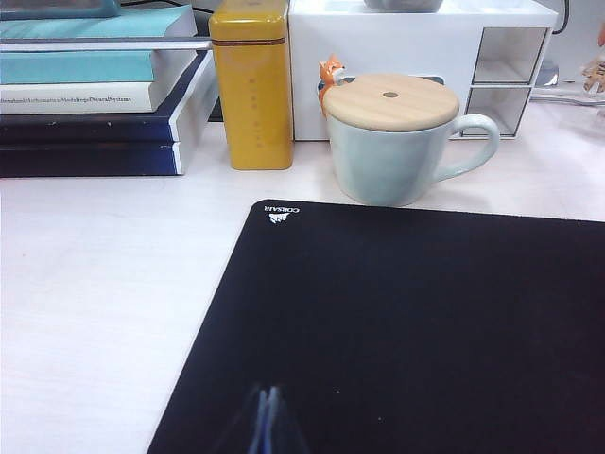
**Say the depth of pixel [581, 234]. In centimeters, please. Round it.**
Roughly 32 cm

**depth from camera for pixel [574, 336]
In centimeters, please. Round it.**
Roughly 25 cm

**Tell me the distance from the viewpoint to pixel [318, 208]. In centimeters, please. Round it.**
Roughly 36 cm

